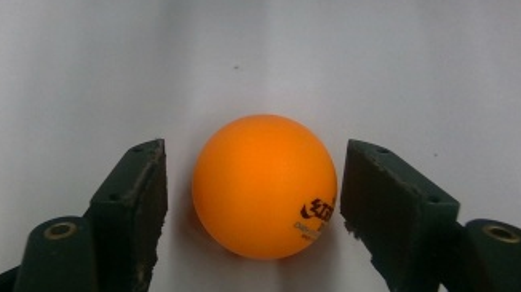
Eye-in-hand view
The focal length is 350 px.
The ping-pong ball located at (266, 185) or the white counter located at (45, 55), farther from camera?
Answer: The white counter.
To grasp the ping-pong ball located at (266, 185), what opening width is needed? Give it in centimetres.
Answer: Just about 3.8 cm.
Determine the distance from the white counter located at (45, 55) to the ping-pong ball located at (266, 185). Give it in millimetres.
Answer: It comes to 109 mm.
